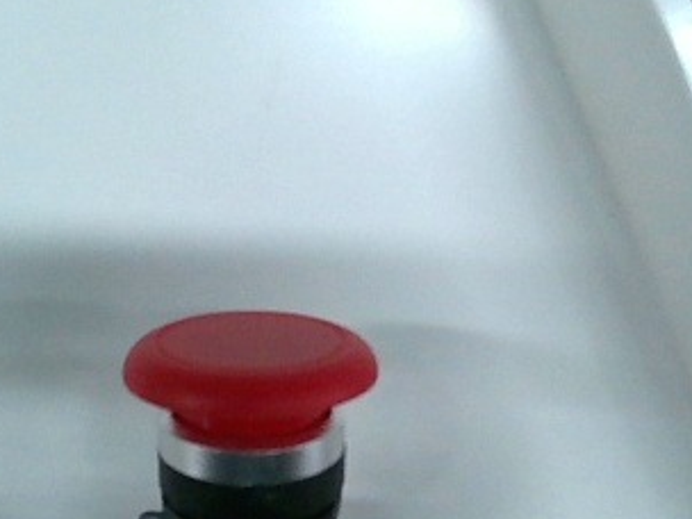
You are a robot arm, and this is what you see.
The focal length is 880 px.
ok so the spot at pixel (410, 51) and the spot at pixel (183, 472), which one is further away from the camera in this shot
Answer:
the spot at pixel (410, 51)
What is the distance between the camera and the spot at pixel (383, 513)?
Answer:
20.4 cm
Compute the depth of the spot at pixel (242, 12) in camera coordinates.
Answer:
19.4 cm
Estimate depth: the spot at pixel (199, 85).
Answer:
19.5 cm
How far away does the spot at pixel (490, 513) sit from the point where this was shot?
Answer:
20.4 cm
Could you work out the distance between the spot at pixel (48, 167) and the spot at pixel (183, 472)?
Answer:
9.2 cm
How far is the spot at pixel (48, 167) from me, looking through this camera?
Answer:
19.4 cm
